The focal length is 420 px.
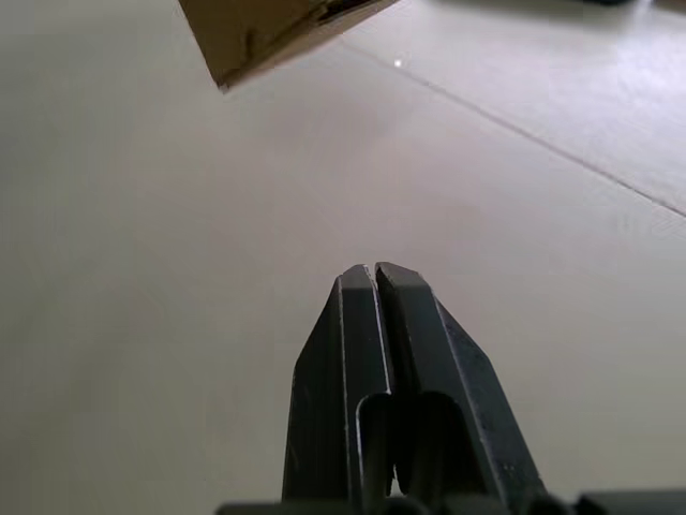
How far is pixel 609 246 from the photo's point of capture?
227 mm

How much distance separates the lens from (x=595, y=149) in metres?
0.27

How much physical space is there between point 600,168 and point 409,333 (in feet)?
0.83

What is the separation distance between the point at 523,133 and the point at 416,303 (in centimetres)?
25.7

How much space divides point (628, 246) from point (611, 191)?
0.134ft

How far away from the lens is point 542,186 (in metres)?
0.26

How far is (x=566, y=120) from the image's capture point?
290 mm

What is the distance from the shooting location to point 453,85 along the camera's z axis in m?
0.33

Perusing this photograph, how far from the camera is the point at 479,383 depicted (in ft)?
0.21

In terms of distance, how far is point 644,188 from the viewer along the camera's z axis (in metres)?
0.25

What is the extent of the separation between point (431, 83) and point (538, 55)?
9.4 centimetres

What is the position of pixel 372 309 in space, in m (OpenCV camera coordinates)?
(0.004, 0.009, 0.074)

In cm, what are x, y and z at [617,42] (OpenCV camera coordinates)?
(22.4, -18.1, 34.3)

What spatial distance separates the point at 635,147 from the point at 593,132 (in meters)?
0.03

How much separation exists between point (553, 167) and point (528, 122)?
0.154 ft

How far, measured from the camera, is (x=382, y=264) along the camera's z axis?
0.297ft

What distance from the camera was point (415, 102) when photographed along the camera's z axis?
323 millimetres

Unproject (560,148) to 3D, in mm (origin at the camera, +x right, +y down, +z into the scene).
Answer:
(140, -73, 274)
